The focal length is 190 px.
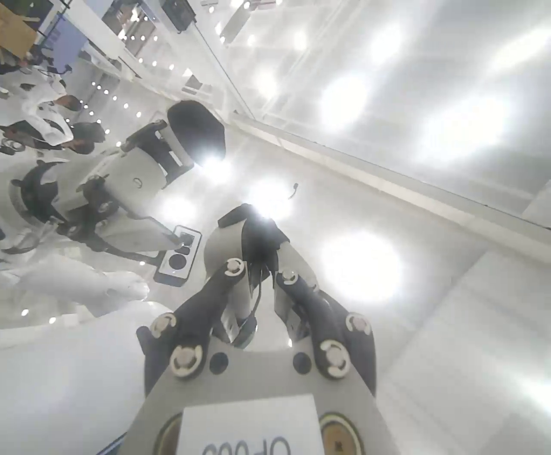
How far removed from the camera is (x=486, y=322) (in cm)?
159.3

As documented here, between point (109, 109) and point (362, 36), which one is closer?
point (362, 36)

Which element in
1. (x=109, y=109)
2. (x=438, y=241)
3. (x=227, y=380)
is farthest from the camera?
(x=109, y=109)

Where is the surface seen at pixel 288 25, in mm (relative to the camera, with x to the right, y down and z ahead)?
(461, -3925, 3756)

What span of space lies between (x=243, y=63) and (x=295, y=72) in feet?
4.52

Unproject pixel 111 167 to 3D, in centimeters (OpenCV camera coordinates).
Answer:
(-12.5, -4.7, 15.6)

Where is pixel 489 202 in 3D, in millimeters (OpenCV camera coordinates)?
(2004, -212, 1716)

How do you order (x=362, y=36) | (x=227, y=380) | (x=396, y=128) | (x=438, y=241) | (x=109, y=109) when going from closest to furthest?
1. (x=227, y=380)
2. (x=438, y=241)
3. (x=396, y=128)
4. (x=362, y=36)
5. (x=109, y=109)

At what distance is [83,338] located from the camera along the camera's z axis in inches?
13.85

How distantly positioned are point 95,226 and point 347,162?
2.68 meters

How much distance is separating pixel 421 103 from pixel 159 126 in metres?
3.14

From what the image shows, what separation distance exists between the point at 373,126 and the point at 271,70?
2340mm

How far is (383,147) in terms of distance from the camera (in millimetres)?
2360

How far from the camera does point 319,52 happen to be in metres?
3.14

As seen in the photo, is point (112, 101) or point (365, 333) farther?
point (112, 101)

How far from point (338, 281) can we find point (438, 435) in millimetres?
1363

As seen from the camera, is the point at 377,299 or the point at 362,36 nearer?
the point at 377,299

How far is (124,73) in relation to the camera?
562.3 cm

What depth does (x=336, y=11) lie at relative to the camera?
316.8cm

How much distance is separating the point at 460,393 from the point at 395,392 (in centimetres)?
46.0

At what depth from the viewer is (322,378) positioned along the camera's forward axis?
2.41 inches

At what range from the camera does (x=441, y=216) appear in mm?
2121

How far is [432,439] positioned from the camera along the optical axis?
1.50 m
